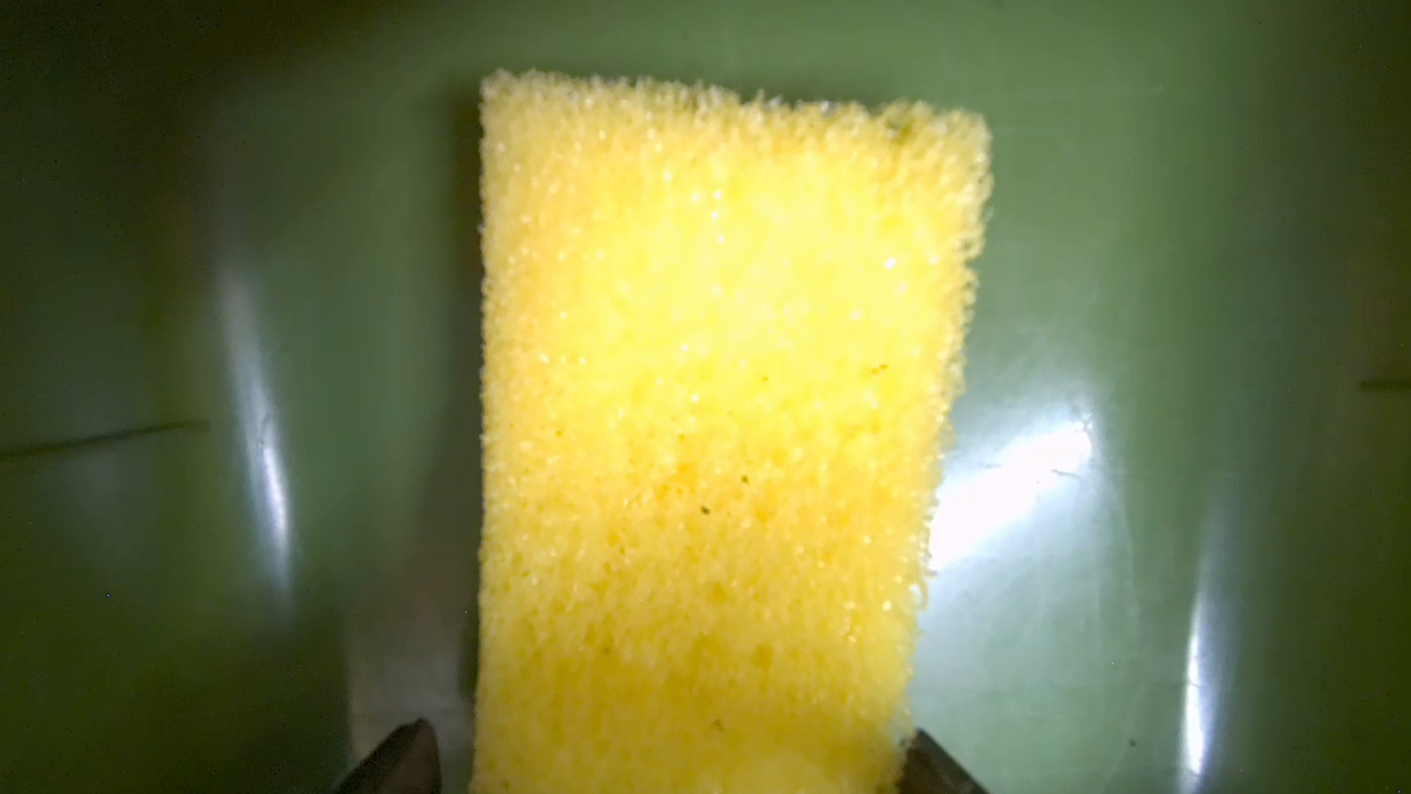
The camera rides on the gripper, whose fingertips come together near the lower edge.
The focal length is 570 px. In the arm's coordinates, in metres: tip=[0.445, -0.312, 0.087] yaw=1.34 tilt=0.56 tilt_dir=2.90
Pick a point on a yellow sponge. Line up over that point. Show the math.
Yellow sponge: pixel (731, 276)
Where the gripper would land: (650, 760)
Offset right in the image ≈ 0.011 m
Offset up in the image ≈ 0.069 m
Image right, in the arm's axes = (cos(yaw), sin(yaw)) = (cos(1.34), sin(1.34)) = (0.229, 0.973)
Image up, in the arm's axes = (-sin(yaw), cos(yaw)) = (-0.973, 0.229)
Move = offset right · image right + offset up · image up = 0.011 · (0.229, 0.973) + 0.069 · (-0.973, 0.229) = (-0.065, 0.027) m
Target = tip + move = (0.445, -0.312) + (-0.065, 0.027) = (0.380, -0.285) m
Length of the move = √((-0.065)² + 0.027²) = 0.070 m
Lined up before moving (within 0.02 m)? 0.070 ≥ 0.02, so no
